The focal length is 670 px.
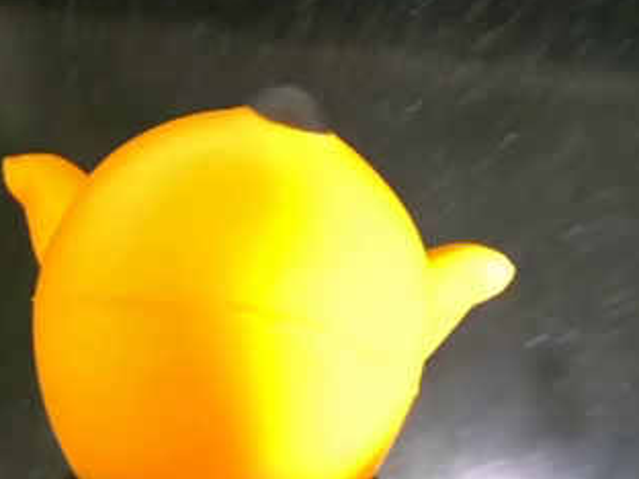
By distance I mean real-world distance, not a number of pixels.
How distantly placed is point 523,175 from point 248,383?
0.582 feet

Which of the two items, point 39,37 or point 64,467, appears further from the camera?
point 39,37

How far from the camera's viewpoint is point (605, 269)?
0.224 m

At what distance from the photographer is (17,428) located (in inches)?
7.86

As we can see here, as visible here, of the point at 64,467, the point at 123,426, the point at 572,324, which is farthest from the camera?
the point at 572,324

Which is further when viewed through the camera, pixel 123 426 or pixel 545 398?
pixel 545 398

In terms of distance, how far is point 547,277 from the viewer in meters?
0.222

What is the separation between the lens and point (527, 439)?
0.215 metres

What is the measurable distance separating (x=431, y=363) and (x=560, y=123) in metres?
0.087

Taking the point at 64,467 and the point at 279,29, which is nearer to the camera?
the point at 64,467

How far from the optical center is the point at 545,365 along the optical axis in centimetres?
21.8

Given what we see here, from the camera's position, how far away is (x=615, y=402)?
0.218 meters

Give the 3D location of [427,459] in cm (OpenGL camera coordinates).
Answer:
(3.1, -6.5, -21.1)

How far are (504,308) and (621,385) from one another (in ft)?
0.127

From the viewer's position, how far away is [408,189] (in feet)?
0.731

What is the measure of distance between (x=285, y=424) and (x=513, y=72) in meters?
0.191

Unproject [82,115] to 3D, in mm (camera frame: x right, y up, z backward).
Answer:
(-82, 43, -218)

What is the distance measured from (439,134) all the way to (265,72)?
0.199 feet

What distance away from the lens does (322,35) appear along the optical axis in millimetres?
229

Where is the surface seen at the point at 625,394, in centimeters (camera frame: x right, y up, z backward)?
(8.7, -4.5, -21.9)

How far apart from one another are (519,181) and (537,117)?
2.2 cm

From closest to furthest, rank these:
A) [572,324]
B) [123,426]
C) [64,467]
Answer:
[123,426], [64,467], [572,324]

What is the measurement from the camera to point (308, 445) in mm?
69
